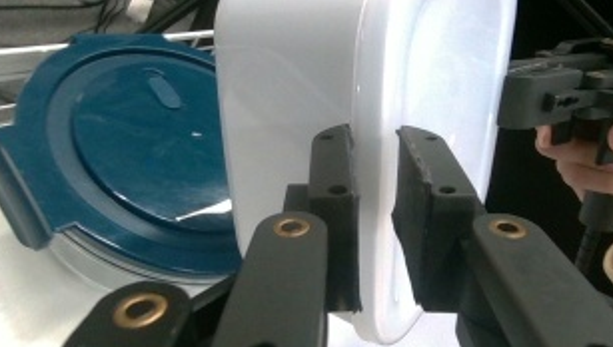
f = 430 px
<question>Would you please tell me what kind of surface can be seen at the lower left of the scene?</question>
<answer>It is a plain, pale surface that looks white or light grey.</answer>
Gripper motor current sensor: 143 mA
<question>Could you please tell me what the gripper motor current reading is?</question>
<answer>It is 143 mA.</answer>
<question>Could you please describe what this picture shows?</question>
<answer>A black two-fingered gripper is holding the edge of a white plastic container, with a round container with a dark blue lid behind it on the left and part of a hand and another black device on the right.</answer>
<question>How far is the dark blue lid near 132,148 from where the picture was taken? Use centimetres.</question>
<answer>20.3 cm</answer>
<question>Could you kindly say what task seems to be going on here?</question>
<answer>The gripper seems to be picking up or moving a white plastic container by its edge.</answer>
